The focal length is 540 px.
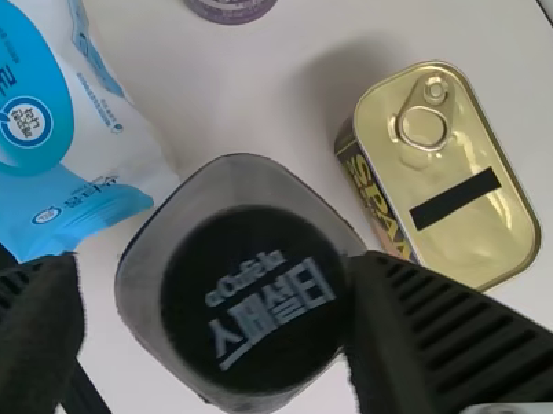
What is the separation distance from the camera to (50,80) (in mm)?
214

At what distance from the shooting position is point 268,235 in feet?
0.343

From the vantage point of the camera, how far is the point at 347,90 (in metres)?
0.288

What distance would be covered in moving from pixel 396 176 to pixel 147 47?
142 millimetres

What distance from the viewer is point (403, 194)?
23.8 centimetres

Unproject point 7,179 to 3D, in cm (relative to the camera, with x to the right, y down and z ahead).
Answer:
(-10.9, -1.1, 21.5)

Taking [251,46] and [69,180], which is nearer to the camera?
[69,180]

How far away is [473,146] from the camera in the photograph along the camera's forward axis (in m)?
0.243

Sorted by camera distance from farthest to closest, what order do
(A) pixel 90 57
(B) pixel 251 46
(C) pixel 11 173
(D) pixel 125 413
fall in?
(B) pixel 251 46 > (D) pixel 125 413 > (A) pixel 90 57 > (C) pixel 11 173

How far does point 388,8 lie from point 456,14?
0.037m

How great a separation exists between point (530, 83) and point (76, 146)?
0.236m

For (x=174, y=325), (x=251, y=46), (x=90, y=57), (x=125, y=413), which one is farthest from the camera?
(x=251, y=46)

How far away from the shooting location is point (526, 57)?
0.985 feet

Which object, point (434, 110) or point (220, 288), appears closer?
point (220, 288)

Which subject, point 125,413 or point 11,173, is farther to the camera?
point 125,413

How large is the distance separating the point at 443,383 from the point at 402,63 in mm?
241

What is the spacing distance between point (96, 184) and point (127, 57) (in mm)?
82

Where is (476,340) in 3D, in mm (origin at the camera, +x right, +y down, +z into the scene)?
(32, 21, 86)

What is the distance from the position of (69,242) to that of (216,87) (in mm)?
107

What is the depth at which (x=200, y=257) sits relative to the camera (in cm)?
10.3

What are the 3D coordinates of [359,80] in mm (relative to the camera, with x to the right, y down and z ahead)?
(43, -66, 289)

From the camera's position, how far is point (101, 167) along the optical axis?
8.87 inches

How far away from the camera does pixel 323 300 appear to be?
10.5 centimetres
